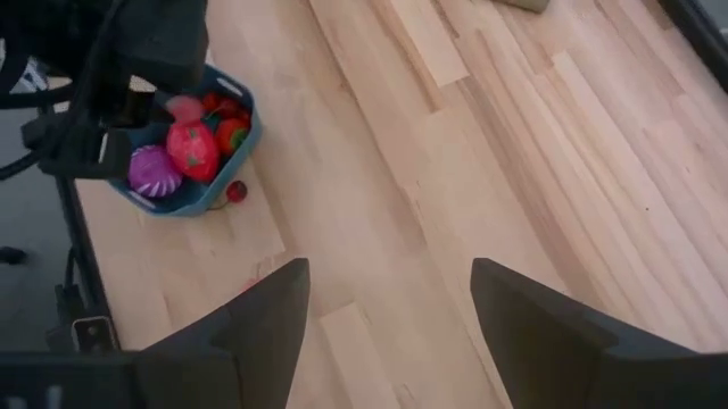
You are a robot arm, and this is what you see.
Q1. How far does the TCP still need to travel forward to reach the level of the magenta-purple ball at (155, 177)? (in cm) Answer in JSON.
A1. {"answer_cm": 25.9}

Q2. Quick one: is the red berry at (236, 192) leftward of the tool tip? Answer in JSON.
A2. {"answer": true}

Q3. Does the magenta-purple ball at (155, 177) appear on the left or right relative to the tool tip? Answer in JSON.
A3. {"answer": "left"}

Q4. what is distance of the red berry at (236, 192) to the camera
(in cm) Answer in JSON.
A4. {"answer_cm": 39.3}

